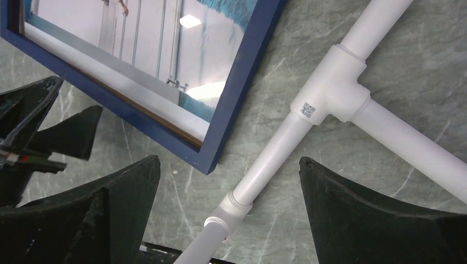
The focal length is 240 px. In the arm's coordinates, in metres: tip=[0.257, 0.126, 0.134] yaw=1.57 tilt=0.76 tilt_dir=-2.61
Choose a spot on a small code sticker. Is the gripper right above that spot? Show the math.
Small code sticker: at (307, 110)
Going straight down, the gripper lands at: (277, 128)
Error right in the picture ~ 0.030 m
Error up in the picture ~ 0.021 m
Picture right, in the arm's axes = (cos(yaw), sin(yaw)) = (cos(1.57), sin(1.57)) = (0.001, 1.000)
Picture up, in the arm's axes = (-sin(yaw), cos(yaw)) = (-1.000, 0.001)
Move = error right * picture right + error up * picture up = 0.030 * (0.001, 1.000) + 0.021 * (-1.000, 0.001) = (-0.021, 0.030) m
Goal = tip + move = (0.257, 0.126) + (-0.021, 0.030) = (0.236, 0.156) m
Distance to move = sqrt((-0.021)**2 + 0.030**2) = 0.037 m
Lined up (within 0.02 m)? 0.037 >= 0.02, so no
